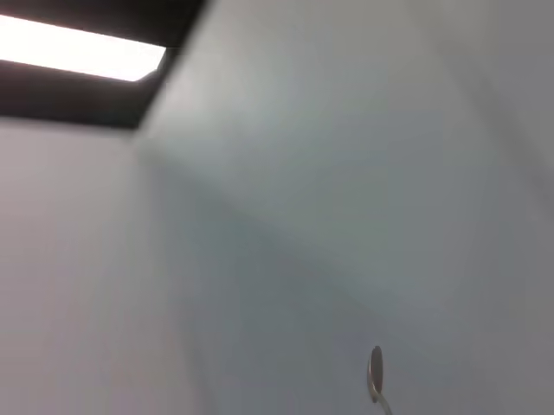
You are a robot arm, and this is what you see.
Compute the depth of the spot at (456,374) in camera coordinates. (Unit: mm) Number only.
562

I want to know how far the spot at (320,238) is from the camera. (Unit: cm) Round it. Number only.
72

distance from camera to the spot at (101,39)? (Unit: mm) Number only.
2302

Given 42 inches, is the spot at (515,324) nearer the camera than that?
Yes

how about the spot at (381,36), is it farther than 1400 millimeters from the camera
No

